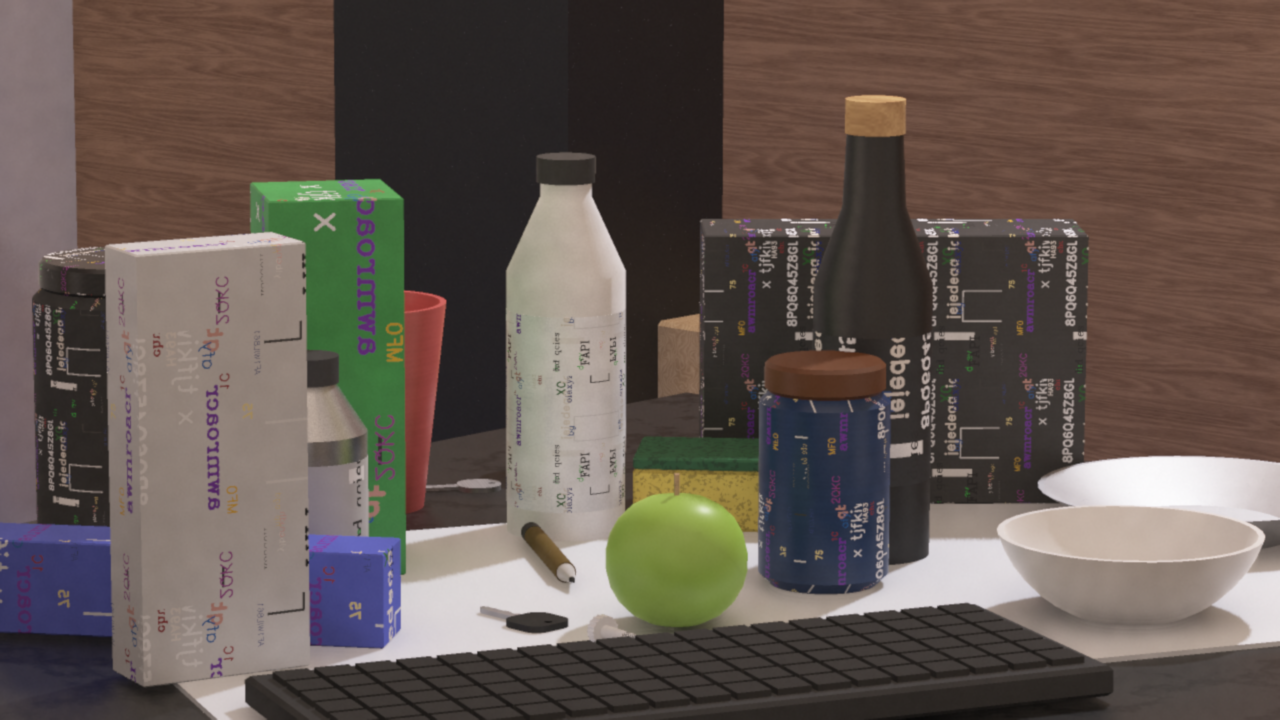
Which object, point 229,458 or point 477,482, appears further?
point 477,482

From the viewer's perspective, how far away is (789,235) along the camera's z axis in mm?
2244

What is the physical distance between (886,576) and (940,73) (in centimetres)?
296.9

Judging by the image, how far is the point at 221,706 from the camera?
1.851m

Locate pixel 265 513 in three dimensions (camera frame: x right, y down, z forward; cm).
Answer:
(-16.7, 6.9, 189.8)

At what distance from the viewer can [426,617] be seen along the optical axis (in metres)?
2.014

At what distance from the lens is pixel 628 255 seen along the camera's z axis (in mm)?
3832

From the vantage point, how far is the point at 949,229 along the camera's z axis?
2267mm

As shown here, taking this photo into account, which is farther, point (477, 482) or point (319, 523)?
point (477, 482)

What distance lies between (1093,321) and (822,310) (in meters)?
2.849

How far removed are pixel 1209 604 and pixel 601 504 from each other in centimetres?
34.1

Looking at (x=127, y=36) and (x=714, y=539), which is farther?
(x=127, y=36)

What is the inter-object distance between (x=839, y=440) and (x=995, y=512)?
230mm

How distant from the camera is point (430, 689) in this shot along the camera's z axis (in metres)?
1.815

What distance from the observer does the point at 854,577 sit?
2059 mm

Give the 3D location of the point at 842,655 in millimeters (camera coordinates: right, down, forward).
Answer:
(89, 130, 1874)

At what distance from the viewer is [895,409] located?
2113 millimetres
